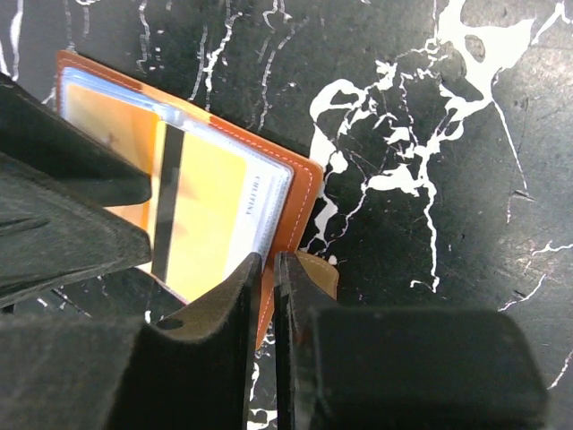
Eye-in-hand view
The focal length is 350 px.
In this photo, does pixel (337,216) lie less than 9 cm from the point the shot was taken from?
no

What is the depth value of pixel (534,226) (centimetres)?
11.9 cm

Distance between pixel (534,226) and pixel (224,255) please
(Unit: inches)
4.9 in

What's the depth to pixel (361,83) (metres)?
0.129 m

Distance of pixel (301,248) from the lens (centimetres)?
16.1 cm

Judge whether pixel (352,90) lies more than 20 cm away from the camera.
no

